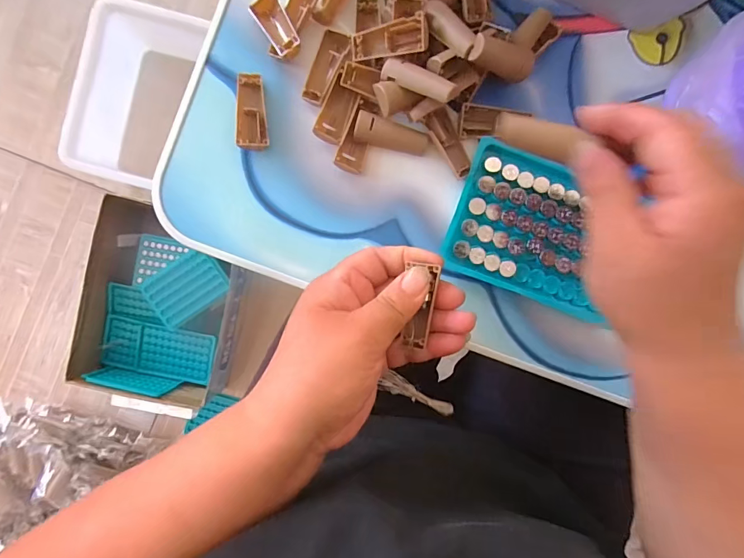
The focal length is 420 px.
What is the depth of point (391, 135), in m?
0.281
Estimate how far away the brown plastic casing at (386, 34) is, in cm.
27.0
